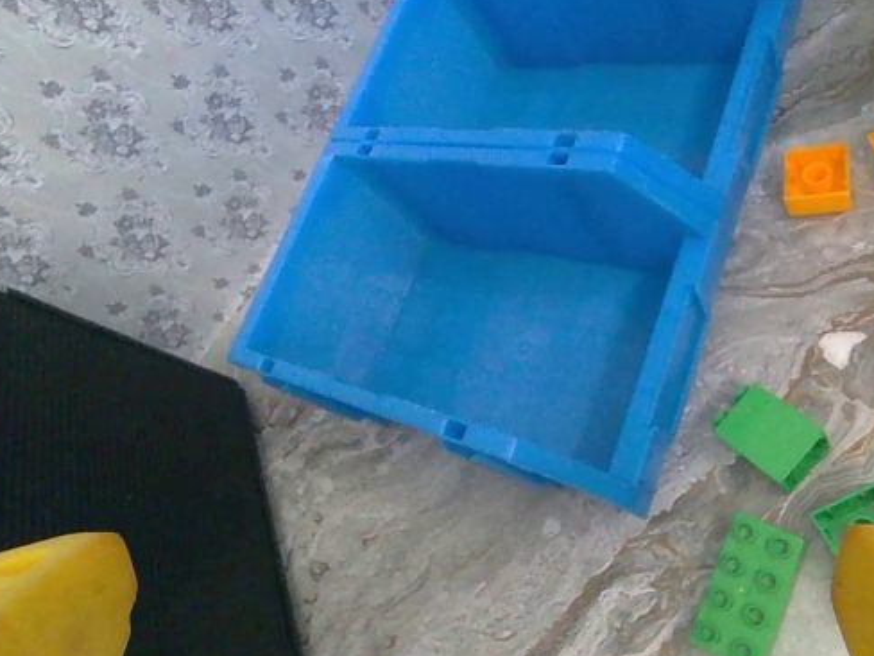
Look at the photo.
Hey, is the hand aimed at the blue tray at pixel 514,144 to within about 4 cm? (yes/no)
Yes.
tcp to the blue tray at pixel 514,144 along the approach axis, how far
Give it in cm.
About 30.0 cm.
Operator question: is the black case at pixel 68,468 on the right of the gripper? (yes/no)
No.
How far must the end effector move forward until its tips are level with the black case at pixel 68,468? Give it in cm.
About 22.1 cm.
